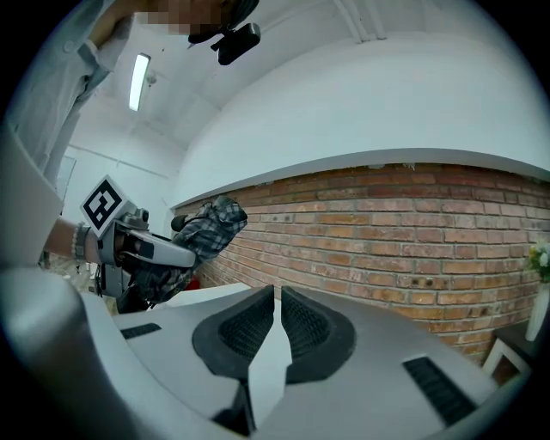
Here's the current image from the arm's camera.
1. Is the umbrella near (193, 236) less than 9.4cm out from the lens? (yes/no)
No.
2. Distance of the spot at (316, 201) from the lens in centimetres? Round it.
66cm.
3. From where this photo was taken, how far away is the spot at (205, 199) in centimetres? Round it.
157cm.
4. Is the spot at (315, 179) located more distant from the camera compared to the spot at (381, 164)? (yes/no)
Yes.
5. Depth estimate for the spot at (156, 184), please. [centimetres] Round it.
244cm.
